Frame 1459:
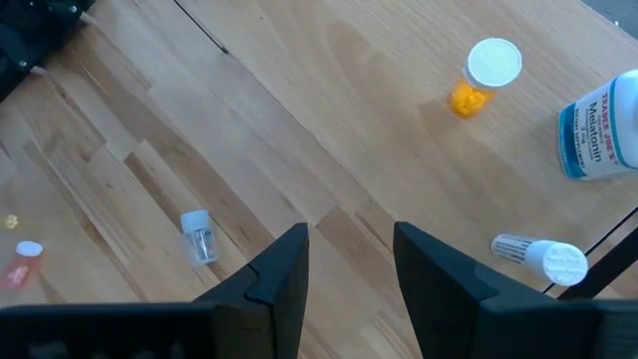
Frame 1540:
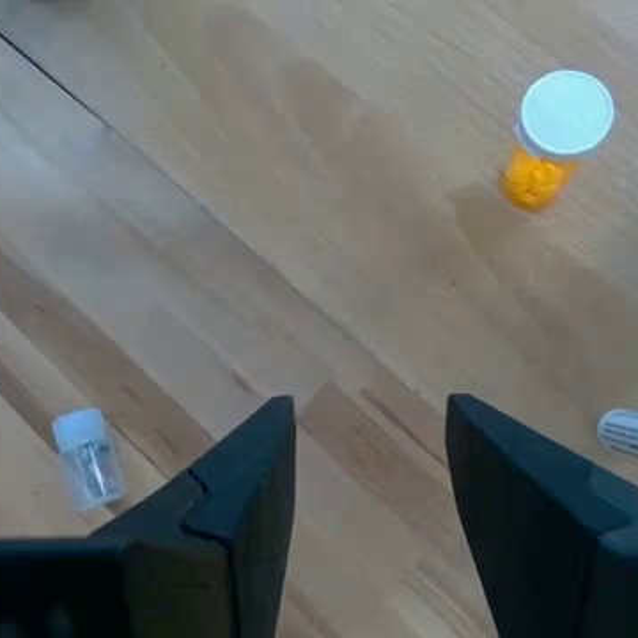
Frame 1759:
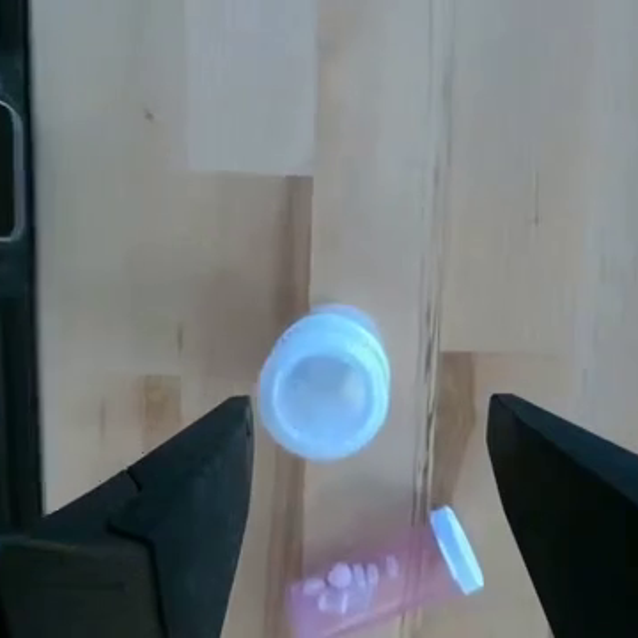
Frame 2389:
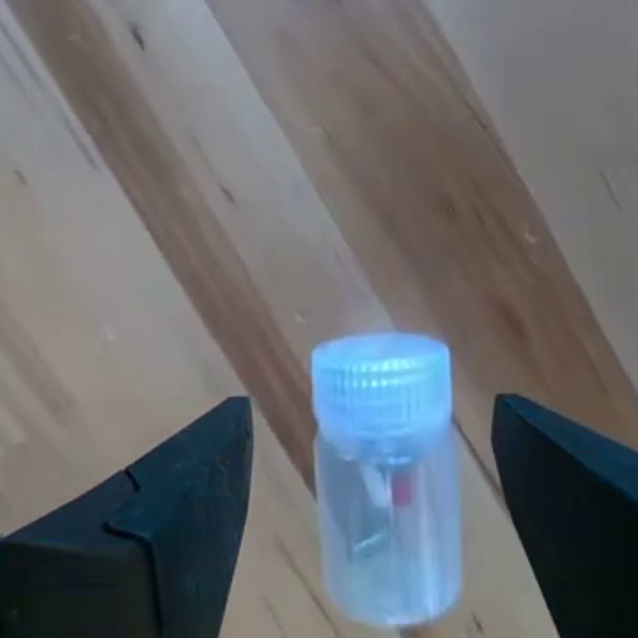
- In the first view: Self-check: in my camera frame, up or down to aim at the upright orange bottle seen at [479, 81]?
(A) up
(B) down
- A
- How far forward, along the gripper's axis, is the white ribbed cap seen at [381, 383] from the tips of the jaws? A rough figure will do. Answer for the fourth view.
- 1 centimetre
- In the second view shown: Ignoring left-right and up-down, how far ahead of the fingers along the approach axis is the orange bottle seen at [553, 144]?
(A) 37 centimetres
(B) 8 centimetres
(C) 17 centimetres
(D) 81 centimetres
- B
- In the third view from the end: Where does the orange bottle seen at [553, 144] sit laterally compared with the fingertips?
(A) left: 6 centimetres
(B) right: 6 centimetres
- B
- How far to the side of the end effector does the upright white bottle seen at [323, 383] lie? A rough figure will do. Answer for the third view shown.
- left: 1 centimetre
